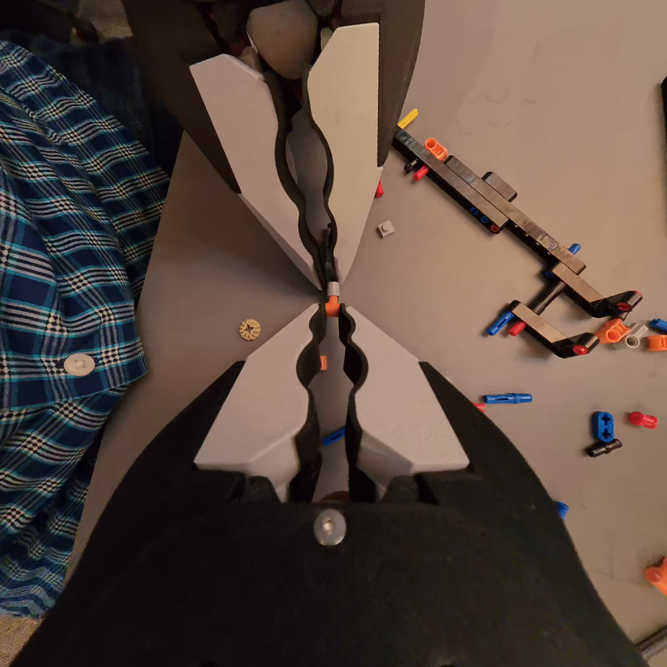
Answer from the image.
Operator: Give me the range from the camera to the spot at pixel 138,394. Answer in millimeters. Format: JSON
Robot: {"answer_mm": 169}
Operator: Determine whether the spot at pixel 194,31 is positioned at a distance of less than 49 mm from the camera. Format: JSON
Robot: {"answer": false}
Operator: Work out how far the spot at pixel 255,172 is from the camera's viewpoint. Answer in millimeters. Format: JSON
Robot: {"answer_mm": 114}
